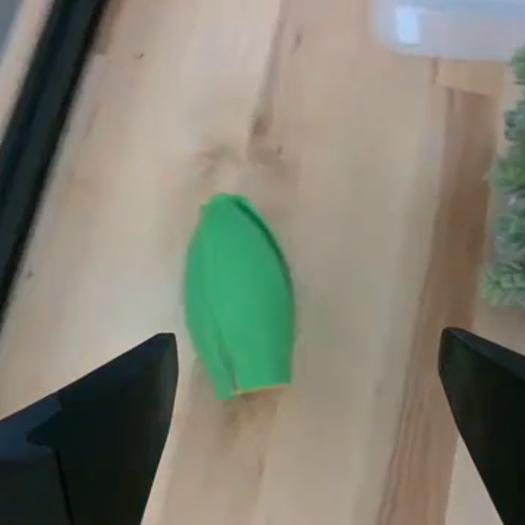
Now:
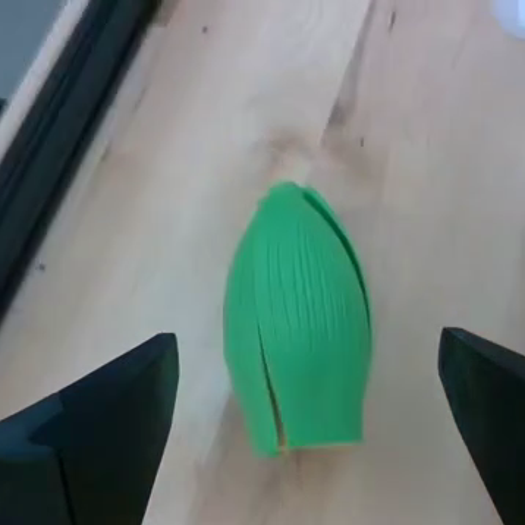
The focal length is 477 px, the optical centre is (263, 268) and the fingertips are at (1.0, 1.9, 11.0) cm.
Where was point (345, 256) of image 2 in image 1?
[271, 251]
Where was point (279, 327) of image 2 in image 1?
[227, 310]
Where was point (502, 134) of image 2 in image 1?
[387, 136]
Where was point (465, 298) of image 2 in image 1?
[364, 271]
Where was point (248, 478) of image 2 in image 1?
[212, 417]
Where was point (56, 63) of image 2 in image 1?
[19, 94]
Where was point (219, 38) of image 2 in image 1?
[154, 63]
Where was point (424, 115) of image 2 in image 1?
[327, 123]
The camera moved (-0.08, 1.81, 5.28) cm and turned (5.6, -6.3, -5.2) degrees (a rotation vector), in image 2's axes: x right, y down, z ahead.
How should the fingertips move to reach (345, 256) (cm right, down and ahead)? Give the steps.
Match in image 1: (271, 251)
Lens distortion: small
With the camera's turn undone = (271, 251) rotated by (-5.6, 6.3, 5.2) degrees = (323, 301)
Disparity in y = 301 - 256 = 45 px
Pixels from centre = 301 - 268 = 33 px
Depth = (focal length · move down - pixels from centre · move ahead) / disparity = (477 · 1.81 - 33 · 5.28) / 45 = (863.37 - 174.24) / 45 = 689.13 / 45 = 15.3 cm
Right of the camera = (x - centre x) · depth / focal length = (345 - 263) · 15.3 / 477 = 2.6 cm
Down from the camera = (y - centre y) · depth / focal length = (256 - 268) · 15.3 / 477 = -0.4 cm
From the fingertips = (right, down, depth) - fingertips = (2.6, -0.4, 15.3) - (1.0, 1.9, 11.0) = (1.6, -2.3, 4.3) cm
Between the fingers? no
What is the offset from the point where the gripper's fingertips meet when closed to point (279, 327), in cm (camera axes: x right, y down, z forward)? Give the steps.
Match in image 1: (227, 310)
Lens distortion: small
With the camera's turn undone = (227, 310) rotated by (-5.6, 6.3, 5.2) degrees = (274, 356)
Disparity in y = 356 - 327 = 29 px
Pixels from centre = 356 - 268 = 88 px
Depth = (focal length · move down - pixels from centre · move ahead) / disparity = (477 · 1.81 - 88 · 5.28) / 29 = (863.37 - 464.64) / 29 = 398.73 / 29 = 13.7 cm
Right of the camera = (x - centre x) · depth / focal length = (279 - 263) · 13.7 / 477 = 0.5 cm
Down from the camera = (y - centre y) · depth / focal length = (327 - 268) · 13.7 / 477 = 1.7 cm
From the fingertips = (right, down, depth) - fingertips = (0.5, 1.7, 13.7) - (1.0, 1.9, 11.0) = (-0.5, -0.2, 2.7) cm
Between the fingers? no
